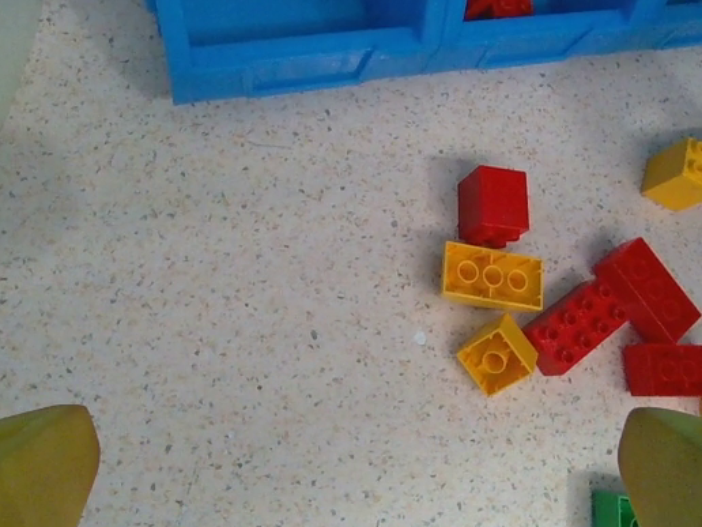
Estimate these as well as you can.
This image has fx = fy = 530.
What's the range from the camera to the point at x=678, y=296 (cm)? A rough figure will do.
34 centimetres
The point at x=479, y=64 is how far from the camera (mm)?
336 millimetres
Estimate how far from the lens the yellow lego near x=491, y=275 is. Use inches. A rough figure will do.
13 inches
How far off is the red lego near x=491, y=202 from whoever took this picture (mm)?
313 millimetres
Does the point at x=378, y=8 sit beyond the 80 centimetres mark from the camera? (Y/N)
N
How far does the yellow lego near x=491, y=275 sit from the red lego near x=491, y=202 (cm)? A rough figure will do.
4 centimetres
